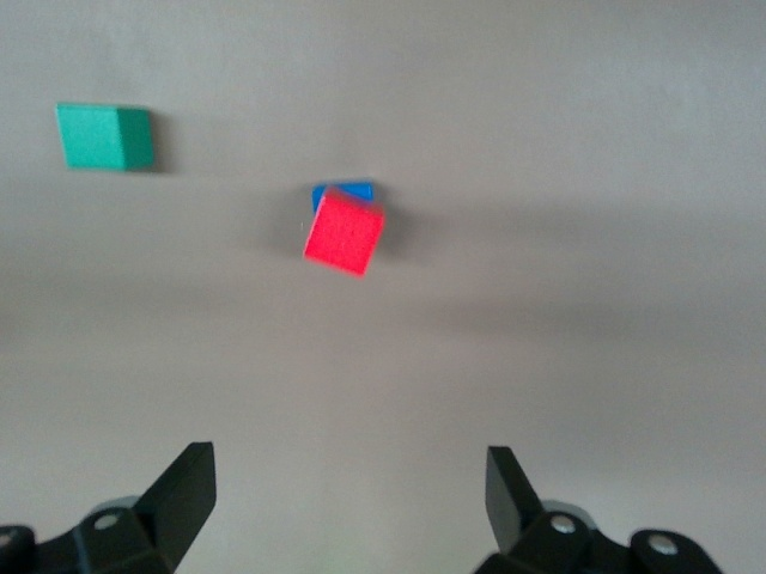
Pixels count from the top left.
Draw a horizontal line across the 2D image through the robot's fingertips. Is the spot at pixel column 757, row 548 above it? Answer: No.
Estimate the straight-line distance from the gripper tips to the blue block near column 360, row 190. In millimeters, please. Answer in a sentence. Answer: The blue block near column 360, row 190 is 262 mm away.
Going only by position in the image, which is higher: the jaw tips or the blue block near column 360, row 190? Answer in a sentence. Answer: In the image, the blue block near column 360, row 190 appears higher than the jaw tips.
